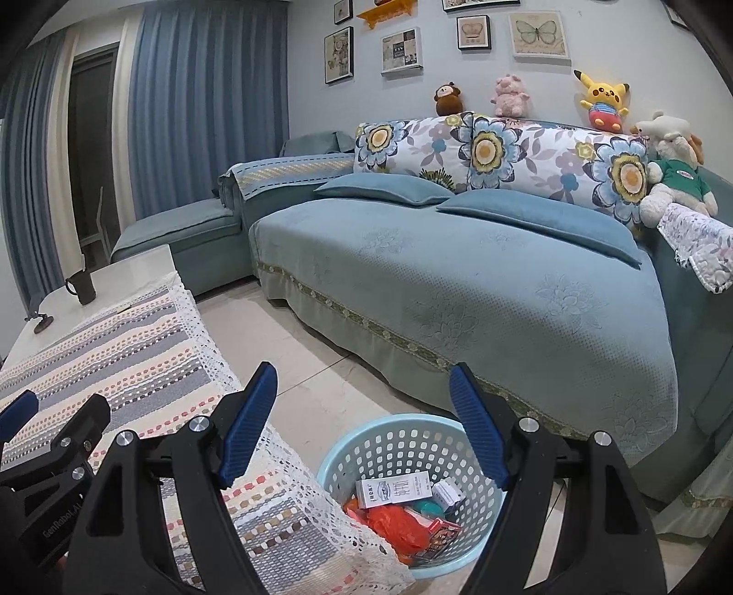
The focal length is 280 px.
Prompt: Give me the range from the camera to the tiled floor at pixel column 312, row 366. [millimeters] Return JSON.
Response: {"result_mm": 918}

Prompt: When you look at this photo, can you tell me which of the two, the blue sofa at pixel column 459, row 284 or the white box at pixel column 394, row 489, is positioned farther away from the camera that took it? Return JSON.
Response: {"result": "blue sofa"}

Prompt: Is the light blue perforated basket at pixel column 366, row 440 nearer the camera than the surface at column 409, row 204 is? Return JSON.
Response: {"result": true}

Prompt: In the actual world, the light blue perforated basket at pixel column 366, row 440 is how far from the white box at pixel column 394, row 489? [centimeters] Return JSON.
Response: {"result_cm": 12.0}

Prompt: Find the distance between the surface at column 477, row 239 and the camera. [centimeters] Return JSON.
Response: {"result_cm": 66.4}

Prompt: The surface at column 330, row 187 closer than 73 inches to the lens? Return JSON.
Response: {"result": true}

